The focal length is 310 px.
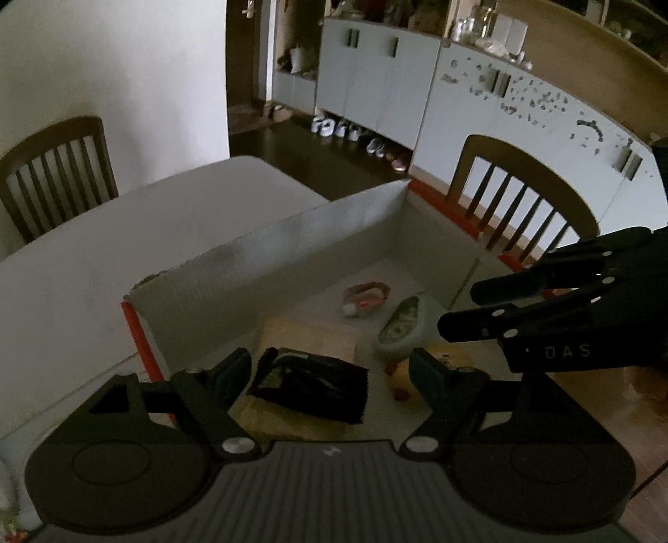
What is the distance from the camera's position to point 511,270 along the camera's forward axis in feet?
0.771

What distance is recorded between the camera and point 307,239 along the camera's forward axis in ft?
0.833

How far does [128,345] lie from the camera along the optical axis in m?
0.253

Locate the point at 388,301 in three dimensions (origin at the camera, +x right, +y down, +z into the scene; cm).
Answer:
(5.9, 2.4, 32.2)

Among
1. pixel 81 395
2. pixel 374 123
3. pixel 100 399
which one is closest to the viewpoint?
pixel 100 399

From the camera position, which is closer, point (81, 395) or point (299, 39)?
point (81, 395)

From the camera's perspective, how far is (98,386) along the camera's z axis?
0.218 metres

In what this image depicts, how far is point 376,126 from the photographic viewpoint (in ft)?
6.455

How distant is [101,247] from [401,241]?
0.377 meters

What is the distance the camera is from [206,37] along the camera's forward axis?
0.789 meters

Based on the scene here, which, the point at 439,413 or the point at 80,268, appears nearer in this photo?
the point at 439,413

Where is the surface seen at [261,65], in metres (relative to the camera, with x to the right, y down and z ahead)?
(-0.632, -1.948, 2.340)

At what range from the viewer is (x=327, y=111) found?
2271 millimetres

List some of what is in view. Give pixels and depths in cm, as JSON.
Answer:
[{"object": "worktop", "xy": [63, 293], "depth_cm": 27.4}]

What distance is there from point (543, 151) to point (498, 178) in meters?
0.317

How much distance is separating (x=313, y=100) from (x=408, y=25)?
3.289 feet

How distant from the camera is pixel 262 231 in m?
0.217

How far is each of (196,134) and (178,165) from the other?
0.140 metres
